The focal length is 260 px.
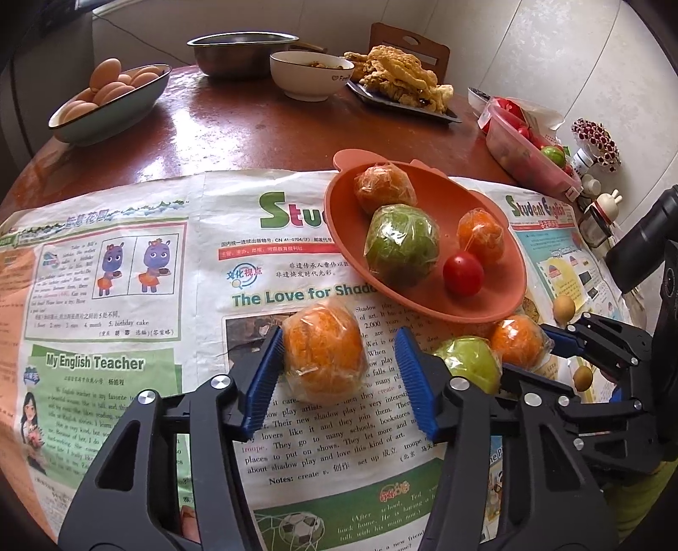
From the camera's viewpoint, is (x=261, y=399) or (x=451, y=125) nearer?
(x=261, y=399)

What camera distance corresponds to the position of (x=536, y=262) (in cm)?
22.3

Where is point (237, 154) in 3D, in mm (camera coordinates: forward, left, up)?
(201, 89, 103)

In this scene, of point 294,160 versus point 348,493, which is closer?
point 348,493

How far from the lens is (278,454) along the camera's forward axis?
0.312ft

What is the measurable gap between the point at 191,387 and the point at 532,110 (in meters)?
0.641

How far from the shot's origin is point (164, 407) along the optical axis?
0.064 m

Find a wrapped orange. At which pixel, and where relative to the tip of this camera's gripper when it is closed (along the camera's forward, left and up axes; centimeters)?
(326, 352), offset (-3.8, 0.5, 0.5)

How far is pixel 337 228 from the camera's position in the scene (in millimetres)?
146

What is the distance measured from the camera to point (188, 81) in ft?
0.964

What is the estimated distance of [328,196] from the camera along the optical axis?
0.151 m

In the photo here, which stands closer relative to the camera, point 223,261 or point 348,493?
point 348,493

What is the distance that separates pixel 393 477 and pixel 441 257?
0.485 ft

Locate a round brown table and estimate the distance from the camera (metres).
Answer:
[237, 127], 0.226 metres

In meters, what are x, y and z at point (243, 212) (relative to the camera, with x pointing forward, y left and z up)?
(0.160, 0.063, 0.039)

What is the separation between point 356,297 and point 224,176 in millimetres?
128

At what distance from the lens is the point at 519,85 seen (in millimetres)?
625

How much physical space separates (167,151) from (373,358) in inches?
9.68

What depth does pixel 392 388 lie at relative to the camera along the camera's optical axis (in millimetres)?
126
